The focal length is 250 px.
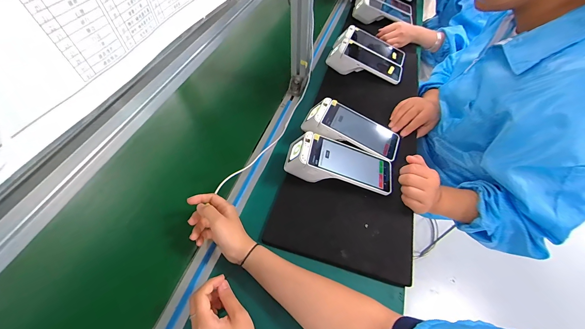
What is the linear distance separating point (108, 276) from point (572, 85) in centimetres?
90.2

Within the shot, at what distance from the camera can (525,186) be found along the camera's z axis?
1.291ft

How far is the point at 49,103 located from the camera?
0.167m

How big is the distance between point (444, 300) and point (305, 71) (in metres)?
1.076

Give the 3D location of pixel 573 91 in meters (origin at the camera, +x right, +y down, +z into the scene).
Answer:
(0.385, -0.100, 0.348)

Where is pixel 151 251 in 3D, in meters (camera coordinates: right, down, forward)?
(-0.356, 0.219, 0.643)

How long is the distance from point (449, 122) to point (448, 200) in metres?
0.180

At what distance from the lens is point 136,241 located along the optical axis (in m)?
0.616

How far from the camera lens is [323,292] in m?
0.345

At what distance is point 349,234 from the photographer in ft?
1.447

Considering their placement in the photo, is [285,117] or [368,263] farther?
[285,117]

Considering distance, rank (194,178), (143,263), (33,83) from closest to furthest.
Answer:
(33,83) < (143,263) < (194,178)

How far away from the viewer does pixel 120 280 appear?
590 millimetres

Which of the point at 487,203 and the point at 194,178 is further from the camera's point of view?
the point at 194,178

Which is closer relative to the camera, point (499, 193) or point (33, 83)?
point (33, 83)

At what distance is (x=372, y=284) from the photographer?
395mm

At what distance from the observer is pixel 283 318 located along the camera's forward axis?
0.368 meters

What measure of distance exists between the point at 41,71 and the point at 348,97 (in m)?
0.596

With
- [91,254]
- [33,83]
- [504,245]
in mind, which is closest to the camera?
[33,83]

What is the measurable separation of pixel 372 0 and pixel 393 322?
1.003 meters

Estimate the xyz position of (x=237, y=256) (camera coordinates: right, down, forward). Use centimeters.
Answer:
(-8.3, 13.8, 38.3)

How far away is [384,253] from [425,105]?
13.40 inches

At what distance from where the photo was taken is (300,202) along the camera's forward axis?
0.470 metres
